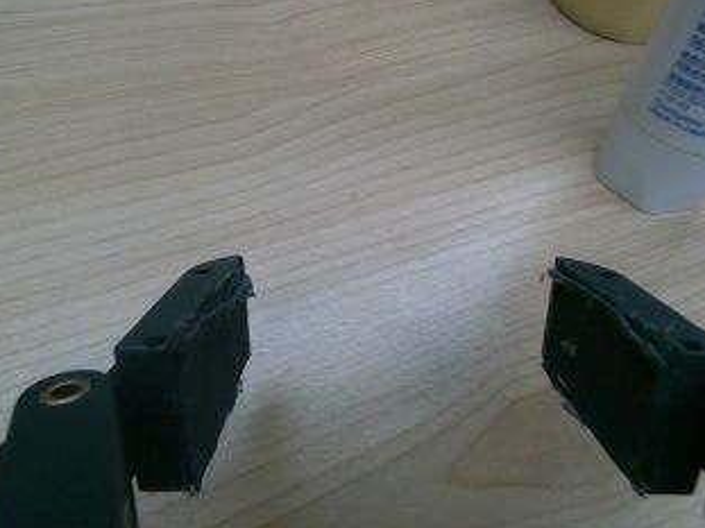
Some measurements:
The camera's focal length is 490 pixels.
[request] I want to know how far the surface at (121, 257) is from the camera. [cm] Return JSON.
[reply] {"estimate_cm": 13.6}
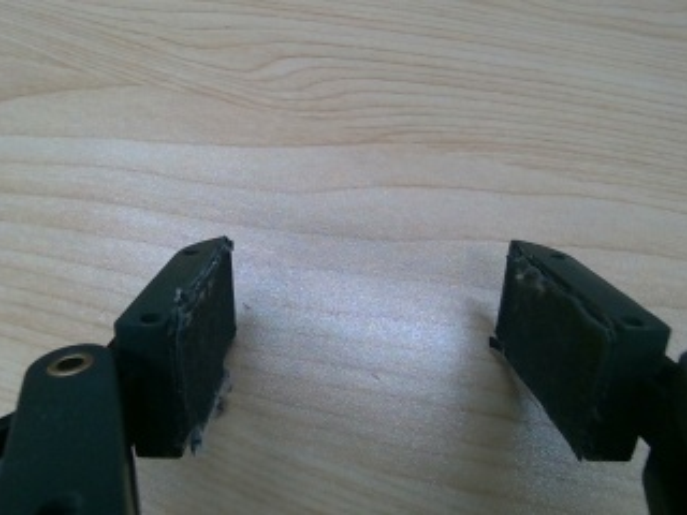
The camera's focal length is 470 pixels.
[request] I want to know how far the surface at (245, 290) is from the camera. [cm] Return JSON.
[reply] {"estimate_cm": 11.0}
